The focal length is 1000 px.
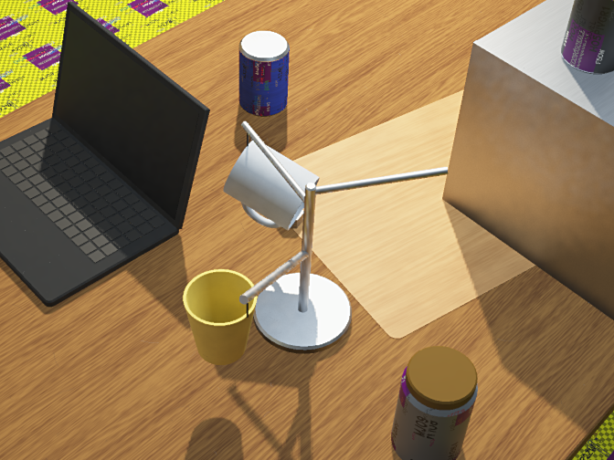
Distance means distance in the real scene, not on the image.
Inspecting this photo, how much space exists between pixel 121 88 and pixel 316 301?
15.44 inches

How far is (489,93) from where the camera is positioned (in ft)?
4.07

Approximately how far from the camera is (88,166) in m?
1.41

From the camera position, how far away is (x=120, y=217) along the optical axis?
1341mm

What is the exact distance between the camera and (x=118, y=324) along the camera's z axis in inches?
48.51

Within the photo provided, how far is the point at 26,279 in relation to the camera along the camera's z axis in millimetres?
1260

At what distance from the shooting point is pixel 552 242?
1285mm

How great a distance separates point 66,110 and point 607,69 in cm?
75.3

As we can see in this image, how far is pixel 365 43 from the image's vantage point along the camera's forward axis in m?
1.67

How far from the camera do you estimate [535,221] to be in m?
1.29

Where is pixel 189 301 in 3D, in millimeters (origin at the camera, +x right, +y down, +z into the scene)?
(-127, 77, 1083)

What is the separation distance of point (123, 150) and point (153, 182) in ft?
0.23

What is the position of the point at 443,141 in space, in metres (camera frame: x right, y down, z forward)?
(0.206, -0.134, 1.499)

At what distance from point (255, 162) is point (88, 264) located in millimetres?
267
